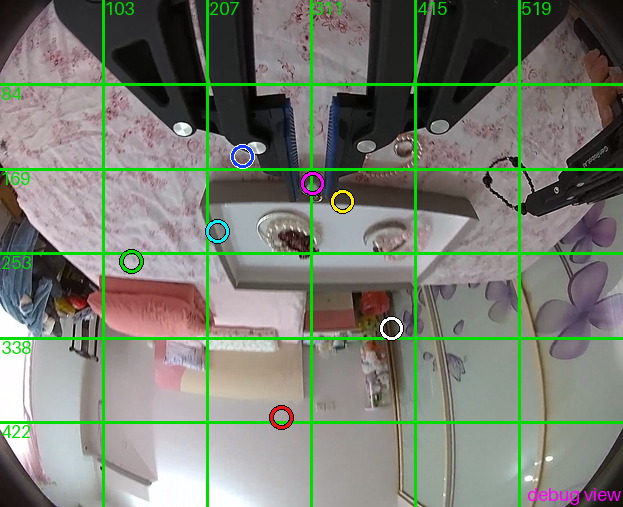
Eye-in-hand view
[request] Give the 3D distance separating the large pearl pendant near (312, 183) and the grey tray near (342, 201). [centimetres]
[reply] The distance of the large pearl pendant near (312, 183) from the grey tray near (342, 201) is about 12.0 centimeters.
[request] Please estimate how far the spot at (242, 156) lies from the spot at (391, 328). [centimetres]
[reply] The Euclidean distance from the spot at (242, 156) to the spot at (391, 328) measures 239.4 centimeters.
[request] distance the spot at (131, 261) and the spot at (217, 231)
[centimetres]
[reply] The Euclidean distance from the spot at (131, 261) to the spot at (217, 231) measures 24.7 centimeters.
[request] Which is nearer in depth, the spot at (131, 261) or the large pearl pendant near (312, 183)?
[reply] Comparing the spot at (131, 261) and the large pearl pendant near (312, 183), the smaller distance from the camera belongs to the large pearl pendant near (312, 183).
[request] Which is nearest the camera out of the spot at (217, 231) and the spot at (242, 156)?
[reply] Of the spot at (217, 231) and the spot at (242, 156), the shallower in depth is the spot at (242, 156).
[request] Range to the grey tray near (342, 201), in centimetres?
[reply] Looking through the camera, the grey tray near (342, 201) is about 23.2 centimeters away.
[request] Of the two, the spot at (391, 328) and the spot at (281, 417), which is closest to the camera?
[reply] Of the spot at (391, 328) and the spot at (281, 417), the shallower in depth is the spot at (281, 417).
